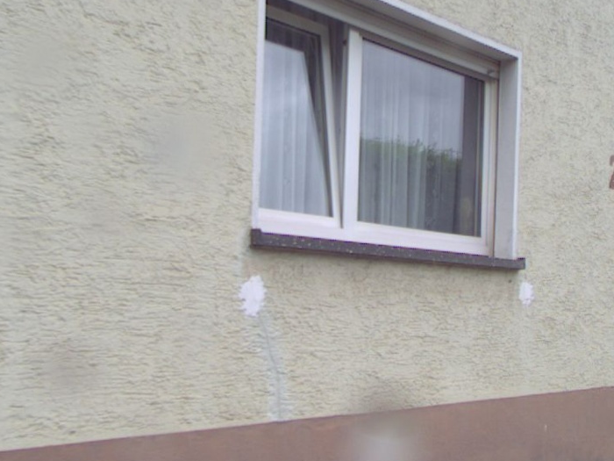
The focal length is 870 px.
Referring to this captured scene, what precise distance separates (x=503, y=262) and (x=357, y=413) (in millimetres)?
1664

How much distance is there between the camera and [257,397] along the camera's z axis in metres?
4.28

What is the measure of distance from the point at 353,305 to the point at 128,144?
1661mm

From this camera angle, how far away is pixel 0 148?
3.40 meters

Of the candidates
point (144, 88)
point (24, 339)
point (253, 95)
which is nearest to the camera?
point (24, 339)

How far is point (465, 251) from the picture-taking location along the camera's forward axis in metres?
5.79

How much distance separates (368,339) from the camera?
4947 millimetres

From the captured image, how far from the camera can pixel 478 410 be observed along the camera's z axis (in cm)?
567

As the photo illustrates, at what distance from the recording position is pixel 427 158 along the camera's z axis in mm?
6257

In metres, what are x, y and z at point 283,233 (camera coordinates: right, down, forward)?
(-0.13, 0.02, 4.61)

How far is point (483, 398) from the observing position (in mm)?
5707

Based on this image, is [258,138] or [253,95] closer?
[258,138]

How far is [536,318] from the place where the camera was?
6240 millimetres

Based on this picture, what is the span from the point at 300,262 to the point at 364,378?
82 cm

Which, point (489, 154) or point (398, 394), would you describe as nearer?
point (398, 394)

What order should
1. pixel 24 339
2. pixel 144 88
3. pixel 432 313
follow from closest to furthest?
pixel 24 339
pixel 144 88
pixel 432 313

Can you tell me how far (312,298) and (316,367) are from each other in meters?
0.35

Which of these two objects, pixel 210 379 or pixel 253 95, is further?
pixel 253 95

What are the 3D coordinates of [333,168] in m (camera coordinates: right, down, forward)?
(0.15, -0.35, 5.13)

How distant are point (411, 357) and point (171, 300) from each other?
1814 millimetres

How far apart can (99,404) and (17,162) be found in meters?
1.01

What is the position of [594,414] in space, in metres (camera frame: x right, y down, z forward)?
(2.26, 1.40, 6.83)

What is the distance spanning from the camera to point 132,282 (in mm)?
3775
